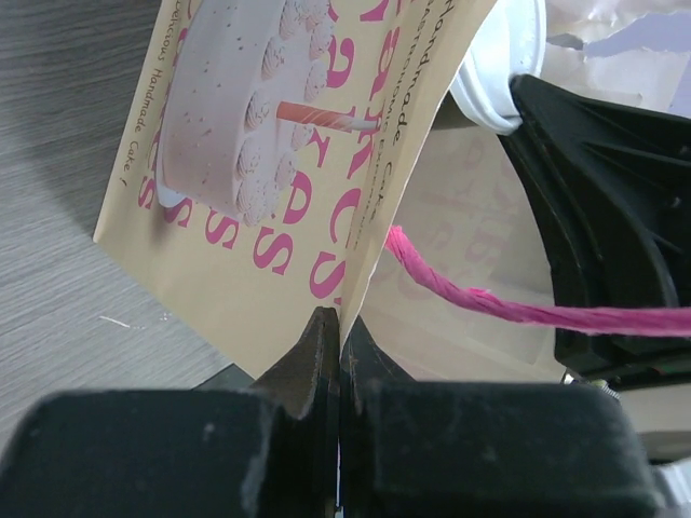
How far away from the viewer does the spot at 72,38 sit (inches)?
9.5 inches
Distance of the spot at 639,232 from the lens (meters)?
0.146 meters
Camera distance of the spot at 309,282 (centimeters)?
15.0 centimeters
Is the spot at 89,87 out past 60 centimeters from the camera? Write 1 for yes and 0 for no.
0
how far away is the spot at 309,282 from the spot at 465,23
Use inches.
3.6 inches
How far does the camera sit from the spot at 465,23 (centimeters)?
11.1 centimeters
